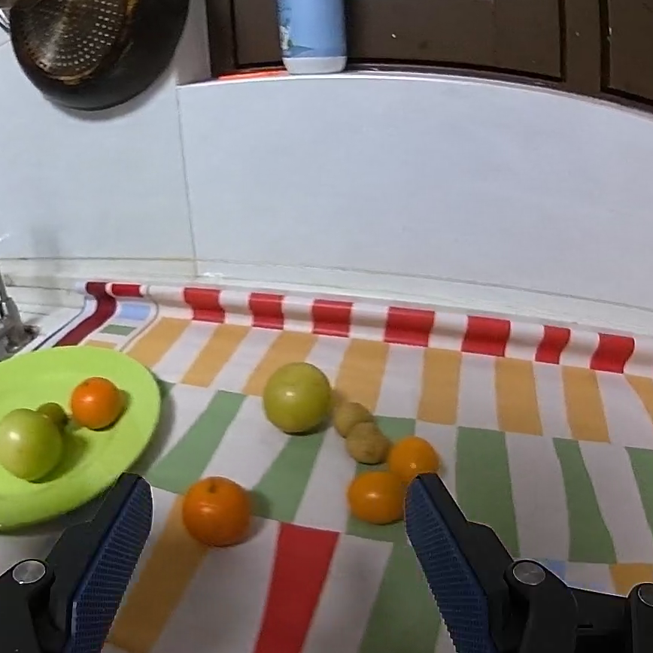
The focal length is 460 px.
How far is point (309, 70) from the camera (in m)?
0.36
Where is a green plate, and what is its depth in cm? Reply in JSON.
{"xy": [122, 438], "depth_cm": 31.5}
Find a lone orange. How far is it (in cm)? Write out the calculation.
Position in the image: (217, 510)
Opposite edges: (180, 511), (252, 511)
Apparent size = 252 − 180 = 72 px
Actual size ≈ 4.0 cm
Depth = focal length × actual size ÷ apparent size = 460 × 4.0 ÷ 72 = 25.6 cm
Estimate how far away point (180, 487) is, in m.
0.29
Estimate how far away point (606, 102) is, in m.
0.30
